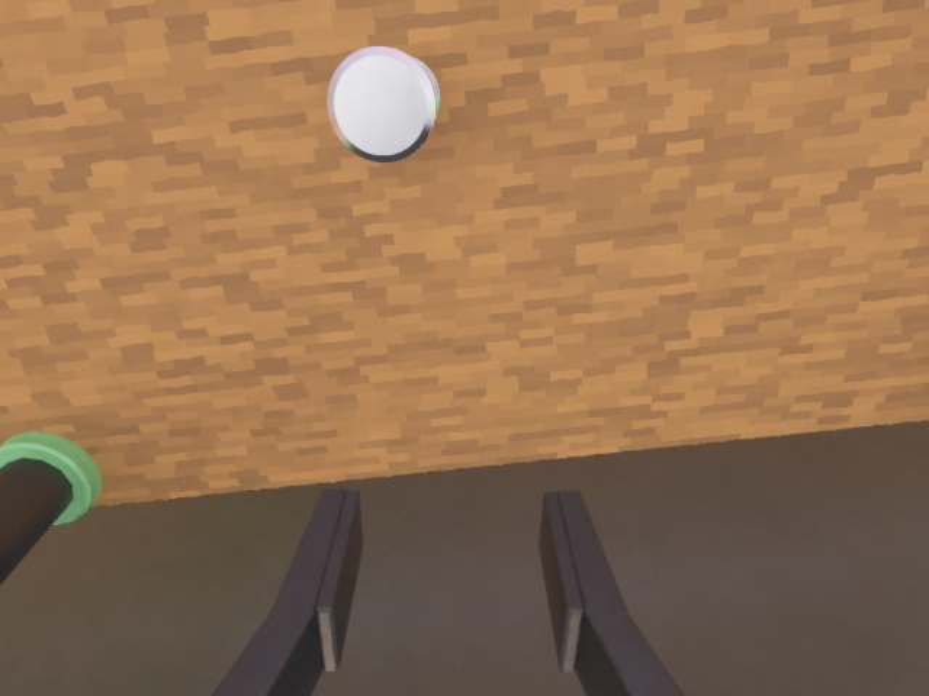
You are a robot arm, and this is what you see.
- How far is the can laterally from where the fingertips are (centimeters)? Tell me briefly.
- Around 3.5 centimetres left.
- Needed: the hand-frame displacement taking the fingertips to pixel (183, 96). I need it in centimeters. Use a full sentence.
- The move is 18.6 centimetres left, 5.7 centimetres up and 35.6 centimetres forward.
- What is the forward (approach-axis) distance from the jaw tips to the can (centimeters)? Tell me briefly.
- Approximately 22.4 centimetres.
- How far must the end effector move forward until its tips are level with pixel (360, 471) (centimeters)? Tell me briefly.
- Approximately 35.3 centimetres.
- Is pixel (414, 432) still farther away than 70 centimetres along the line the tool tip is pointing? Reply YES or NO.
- NO
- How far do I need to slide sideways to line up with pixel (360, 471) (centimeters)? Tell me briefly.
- It's 8.9 centimetres left.
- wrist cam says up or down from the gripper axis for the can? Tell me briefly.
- It's up.
